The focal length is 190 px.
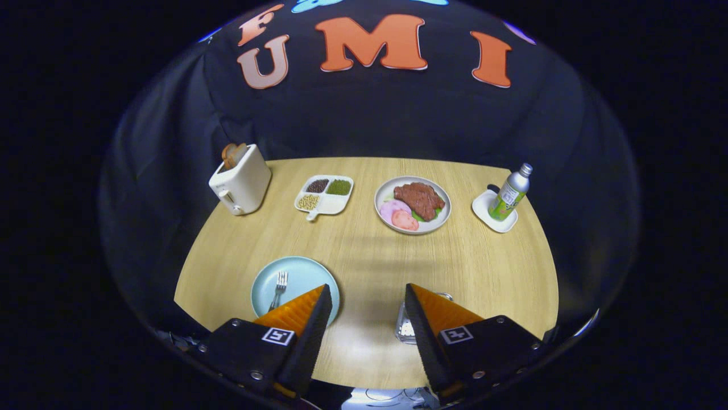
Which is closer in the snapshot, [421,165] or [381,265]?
[381,265]

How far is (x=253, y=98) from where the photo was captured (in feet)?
1.777

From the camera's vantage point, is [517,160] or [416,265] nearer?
[416,265]

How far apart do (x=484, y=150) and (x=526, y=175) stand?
0.392 m

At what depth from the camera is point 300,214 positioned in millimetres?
496

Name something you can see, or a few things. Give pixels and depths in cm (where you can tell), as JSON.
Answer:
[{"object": "bottle", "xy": [511, 192], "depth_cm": 33.4}, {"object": "table", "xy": [364, 250], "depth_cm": 40.4}, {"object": "silver fork", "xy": [279, 288], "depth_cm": 33.6}, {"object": "white toaster", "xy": [242, 181], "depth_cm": 42.8}, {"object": "wire cutlery holder", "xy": [404, 325]}, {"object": "light blue plate", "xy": [296, 273], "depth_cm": 36.5}]

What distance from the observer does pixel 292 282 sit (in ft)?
1.147

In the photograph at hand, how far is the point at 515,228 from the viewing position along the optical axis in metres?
0.397

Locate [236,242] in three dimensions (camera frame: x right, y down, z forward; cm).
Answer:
(-38.0, 9.8, 43.6)

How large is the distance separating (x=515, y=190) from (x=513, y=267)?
0.206 m

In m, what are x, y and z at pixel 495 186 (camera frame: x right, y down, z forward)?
(0.421, -0.100, 0.512)

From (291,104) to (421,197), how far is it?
63.6 cm

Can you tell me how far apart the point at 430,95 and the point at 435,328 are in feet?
2.219

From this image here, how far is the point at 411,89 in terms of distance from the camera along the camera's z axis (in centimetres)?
47.2

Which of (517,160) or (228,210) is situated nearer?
(228,210)

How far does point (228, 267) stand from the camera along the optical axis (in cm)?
37.6

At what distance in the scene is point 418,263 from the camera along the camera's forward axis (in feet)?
1.218

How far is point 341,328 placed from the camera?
0.282m
